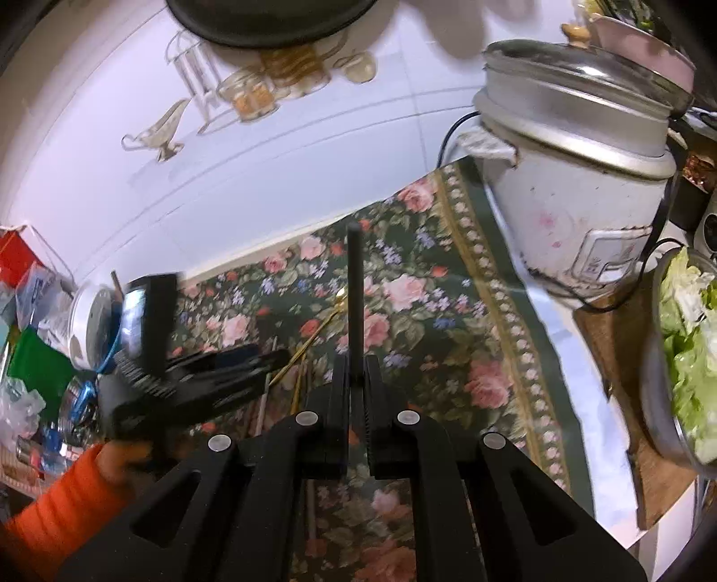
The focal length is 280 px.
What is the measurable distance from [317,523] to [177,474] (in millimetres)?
248

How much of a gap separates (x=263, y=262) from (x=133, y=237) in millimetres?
268

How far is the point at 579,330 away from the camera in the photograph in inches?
9.67

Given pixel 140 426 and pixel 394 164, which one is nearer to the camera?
pixel 140 426

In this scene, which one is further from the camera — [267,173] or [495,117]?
[267,173]

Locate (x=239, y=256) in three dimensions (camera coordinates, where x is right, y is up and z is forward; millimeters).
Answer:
(-195, 70, 457)

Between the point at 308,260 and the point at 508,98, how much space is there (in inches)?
14.31

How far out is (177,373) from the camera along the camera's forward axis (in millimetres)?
153

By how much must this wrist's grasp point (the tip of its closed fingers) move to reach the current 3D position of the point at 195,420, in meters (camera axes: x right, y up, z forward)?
(-0.103, -0.046, 0.019)

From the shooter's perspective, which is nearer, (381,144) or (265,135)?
(265,135)

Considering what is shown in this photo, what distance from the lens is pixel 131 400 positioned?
0.116 metres

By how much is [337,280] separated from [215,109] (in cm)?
30.3

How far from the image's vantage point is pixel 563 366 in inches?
9.12

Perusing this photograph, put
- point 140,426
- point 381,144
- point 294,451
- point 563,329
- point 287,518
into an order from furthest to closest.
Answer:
point 381,144 > point 563,329 > point 140,426 > point 294,451 > point 287,518

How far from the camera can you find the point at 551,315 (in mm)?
272

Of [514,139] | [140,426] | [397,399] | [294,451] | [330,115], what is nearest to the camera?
[294,451]

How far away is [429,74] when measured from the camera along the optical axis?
0.264 meters

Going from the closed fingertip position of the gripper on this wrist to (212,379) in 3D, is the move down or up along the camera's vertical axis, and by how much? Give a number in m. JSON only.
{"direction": "down", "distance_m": 0.019}

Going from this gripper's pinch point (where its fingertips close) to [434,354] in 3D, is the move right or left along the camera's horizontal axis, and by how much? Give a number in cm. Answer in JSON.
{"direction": "right", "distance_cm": 9.2}

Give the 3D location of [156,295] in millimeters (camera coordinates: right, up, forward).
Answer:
(-120, 0, 140)

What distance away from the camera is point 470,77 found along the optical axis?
0.264 m

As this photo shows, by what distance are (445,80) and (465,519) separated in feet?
1.381

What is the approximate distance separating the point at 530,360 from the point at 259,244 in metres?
0.439

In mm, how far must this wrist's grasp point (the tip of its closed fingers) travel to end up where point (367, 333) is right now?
207

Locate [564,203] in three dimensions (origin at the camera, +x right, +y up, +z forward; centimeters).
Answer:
(19.4, 8.4, 18.4)

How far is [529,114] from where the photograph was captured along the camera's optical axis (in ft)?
0.532

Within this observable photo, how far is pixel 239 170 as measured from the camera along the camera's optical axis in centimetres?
34.7
